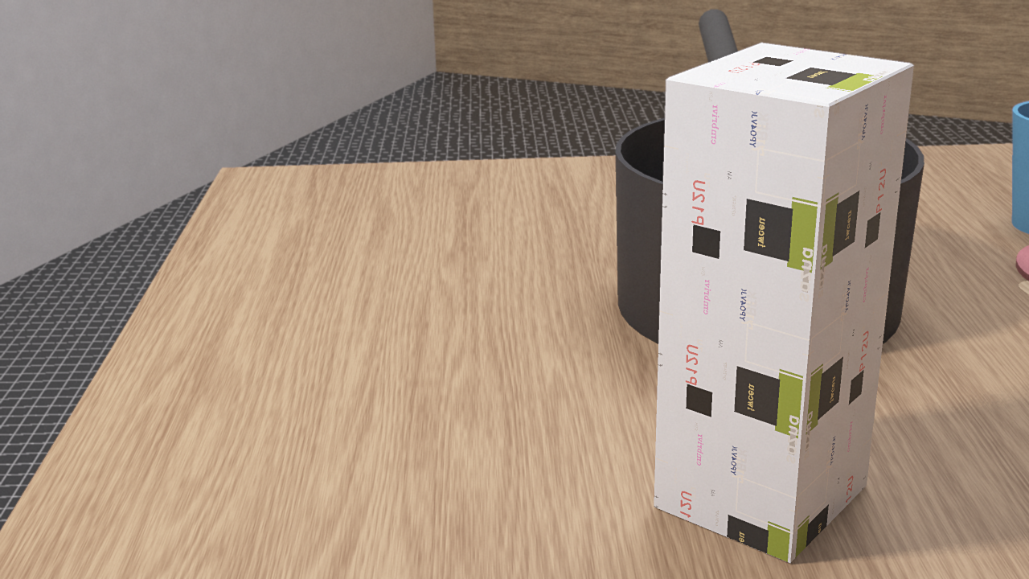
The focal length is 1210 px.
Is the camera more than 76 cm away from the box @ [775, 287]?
no

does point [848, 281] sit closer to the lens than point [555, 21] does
yes

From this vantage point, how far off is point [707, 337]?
47.9 cm or so.

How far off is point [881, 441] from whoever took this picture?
Point [881, 441] sits about 57.5 cm away.

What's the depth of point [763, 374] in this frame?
Depth: 46.8 cm.

